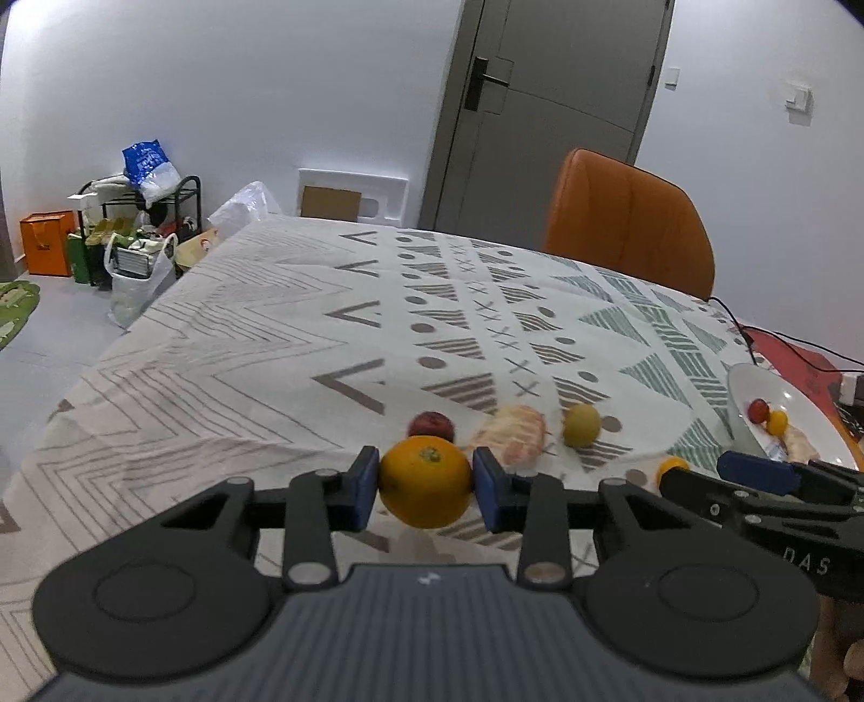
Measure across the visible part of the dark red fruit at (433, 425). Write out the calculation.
Real span ≈ 2.4 cm
Opposite edges: (410, 422), (454, 428)
Span in the image = √((454 - 410)² + (428 - 422)²) = 44 px
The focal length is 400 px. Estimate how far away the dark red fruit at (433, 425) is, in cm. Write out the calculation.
Distance = focal length · real span / span in the image = 400 · 2.4 / 44 = 21.8 cm
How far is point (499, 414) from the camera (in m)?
0.238
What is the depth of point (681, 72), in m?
1.068
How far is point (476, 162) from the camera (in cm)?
150.1
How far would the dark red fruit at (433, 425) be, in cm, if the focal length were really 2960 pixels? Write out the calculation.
Distance = focal length · real span / span in the image = 2960 · 2.4 / 44 = 161.5 cm
